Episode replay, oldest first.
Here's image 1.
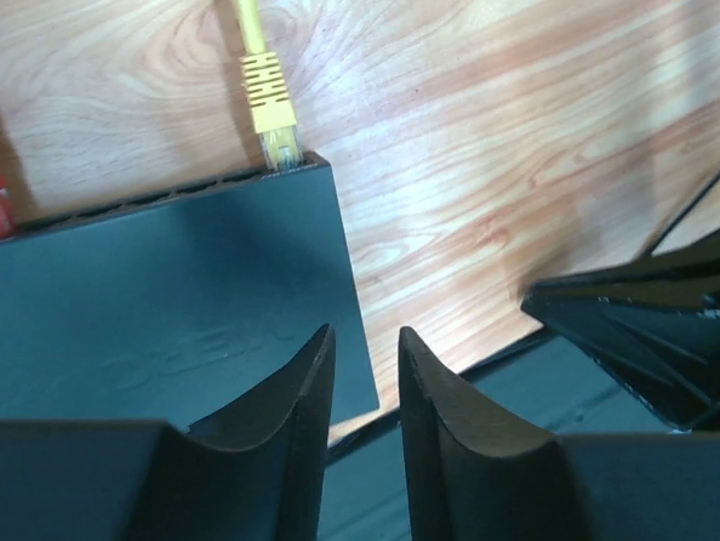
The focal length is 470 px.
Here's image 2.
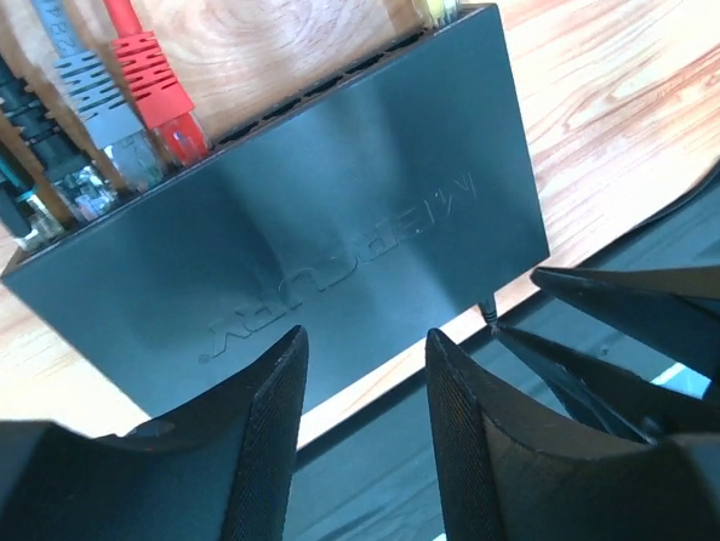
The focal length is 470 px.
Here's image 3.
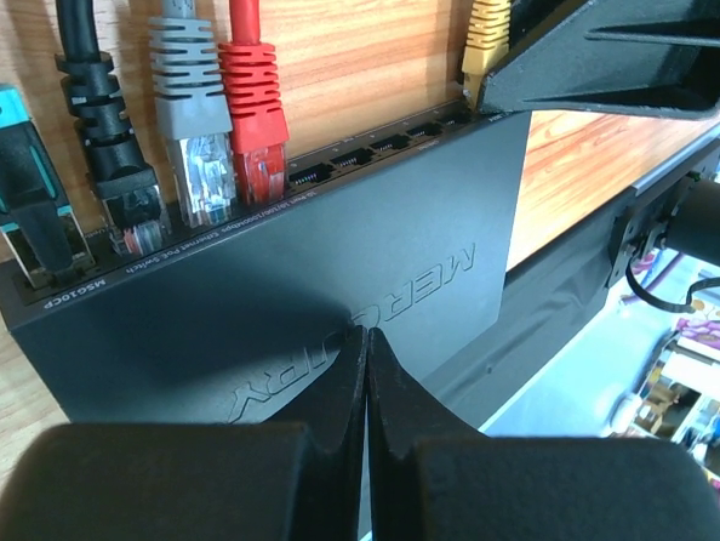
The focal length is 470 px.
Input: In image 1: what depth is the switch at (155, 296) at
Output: 0.146 m
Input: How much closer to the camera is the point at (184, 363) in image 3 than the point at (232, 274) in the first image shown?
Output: 0.043 m
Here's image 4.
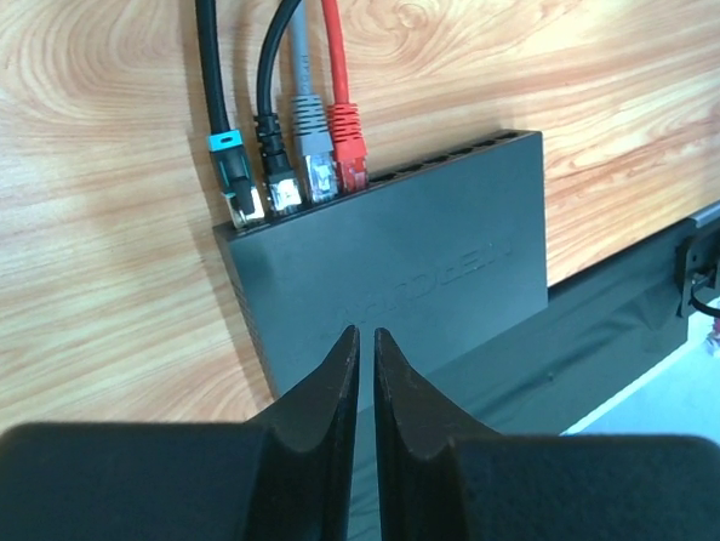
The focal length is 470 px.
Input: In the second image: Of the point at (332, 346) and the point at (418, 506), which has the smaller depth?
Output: the point at (332, 346)
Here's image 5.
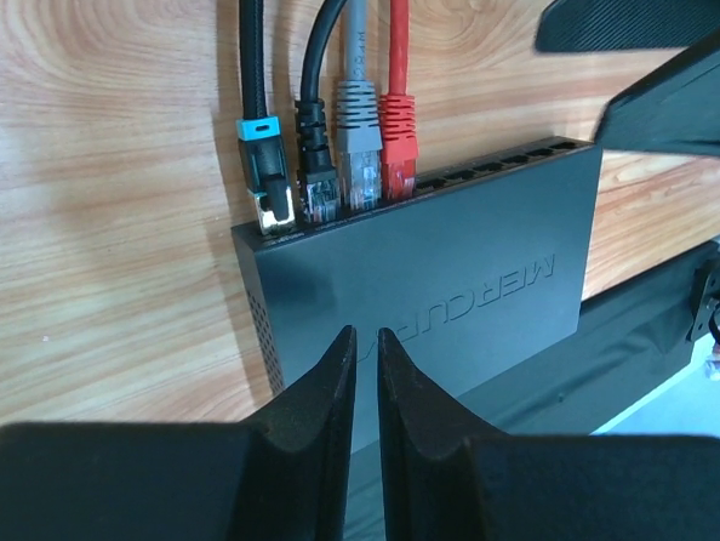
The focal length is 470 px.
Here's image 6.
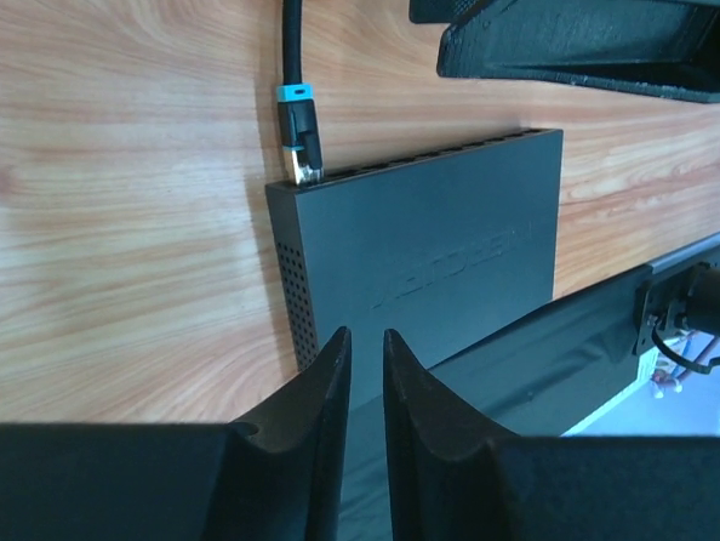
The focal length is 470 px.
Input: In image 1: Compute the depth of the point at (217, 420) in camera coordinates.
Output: 0.078 m
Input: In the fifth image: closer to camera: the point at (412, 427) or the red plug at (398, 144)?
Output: the point at (412, 427)
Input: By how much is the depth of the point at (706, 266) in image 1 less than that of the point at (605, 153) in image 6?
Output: 0.153 m
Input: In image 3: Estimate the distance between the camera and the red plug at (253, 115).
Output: 0.101 m
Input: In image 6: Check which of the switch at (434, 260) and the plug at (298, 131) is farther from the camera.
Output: the switch
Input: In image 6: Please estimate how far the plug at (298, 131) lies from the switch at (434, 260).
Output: 0.083 m
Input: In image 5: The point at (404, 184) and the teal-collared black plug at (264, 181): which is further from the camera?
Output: the point at (404, 184)
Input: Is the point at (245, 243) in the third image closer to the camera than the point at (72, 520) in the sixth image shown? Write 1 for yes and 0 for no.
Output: 0
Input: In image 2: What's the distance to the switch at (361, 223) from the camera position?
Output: 0.155 m
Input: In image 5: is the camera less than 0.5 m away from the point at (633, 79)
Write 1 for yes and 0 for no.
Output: 1
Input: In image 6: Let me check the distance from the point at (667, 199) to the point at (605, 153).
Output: 0.122 m
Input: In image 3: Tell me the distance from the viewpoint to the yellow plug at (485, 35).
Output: 0.140 m
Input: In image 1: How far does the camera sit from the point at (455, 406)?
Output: 0.085 m
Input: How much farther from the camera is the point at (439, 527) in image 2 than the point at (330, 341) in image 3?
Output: 0.143 m
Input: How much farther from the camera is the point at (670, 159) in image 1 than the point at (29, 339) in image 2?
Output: 0.062 m
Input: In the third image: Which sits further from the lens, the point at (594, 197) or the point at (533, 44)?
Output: the point at (594, 197)
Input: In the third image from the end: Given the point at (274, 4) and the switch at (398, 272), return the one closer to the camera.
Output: the point at (274, 4)
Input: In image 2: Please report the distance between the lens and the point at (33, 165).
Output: 0.136 m
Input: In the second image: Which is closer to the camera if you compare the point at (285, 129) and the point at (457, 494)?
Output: the point at (457, 494)
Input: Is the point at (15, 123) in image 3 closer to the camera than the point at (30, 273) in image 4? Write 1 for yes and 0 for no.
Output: 1
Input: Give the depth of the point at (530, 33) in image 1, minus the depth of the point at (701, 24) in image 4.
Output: -0.126 m
